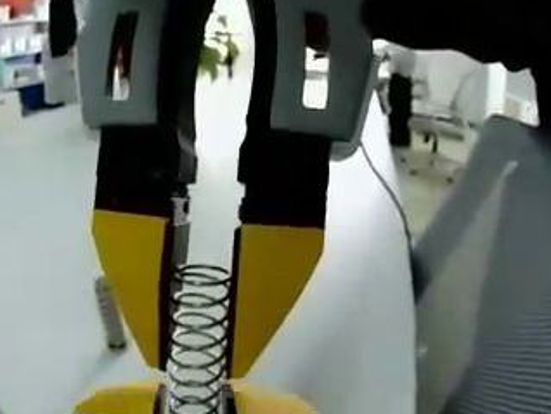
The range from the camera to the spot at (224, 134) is 0.78 m.
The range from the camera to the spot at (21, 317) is 0.23 m.
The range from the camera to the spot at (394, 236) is 0.40 m.
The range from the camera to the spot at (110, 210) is 0.09 m.
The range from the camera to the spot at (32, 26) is 3.60 m.
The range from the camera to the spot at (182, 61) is 0.09 m.
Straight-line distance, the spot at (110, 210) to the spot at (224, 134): 0.71 m.
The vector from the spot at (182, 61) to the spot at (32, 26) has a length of 5.20 m.
